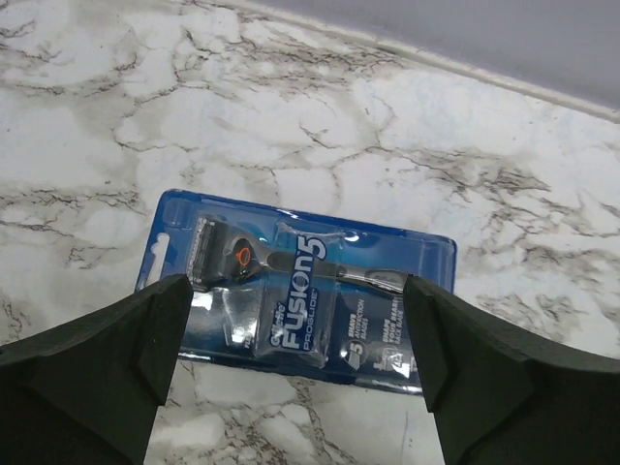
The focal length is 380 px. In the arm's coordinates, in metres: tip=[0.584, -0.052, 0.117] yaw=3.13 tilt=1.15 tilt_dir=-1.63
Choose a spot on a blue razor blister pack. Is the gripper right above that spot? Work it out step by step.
Blue razor blister pack: pixel (297, 290)
Going straight down, the gripper lands at: (287, 306)
Error right in the image ~ 0.006 m
Error up in the image ~ 0.010 m
Image right, in the arm's axes = (cos(yaw), sin(yaw)) = (cos(3.13), sin(3.13)) = (-1.000, 0.012)
Image up, in the arm's axes = (-sin(yaw), cos(yaw)) = (-0.012, -1.000)
Move = error right * image right + error up * image up = 0.006 * (-1.000, 0.012) + 0.010 * (-0.012, -1.000) = (-0.006, -0.010) m
New position = tip + move = (0.584, -0.052) + (-0.006, -0.010) = (0.578, -0.062) m
Length of the move = sqrt((-0.006)**2 + (-0.010)**2) = 0.012 m
Lined up (within 0.02 m)? 0.012 < 0.02, so yes
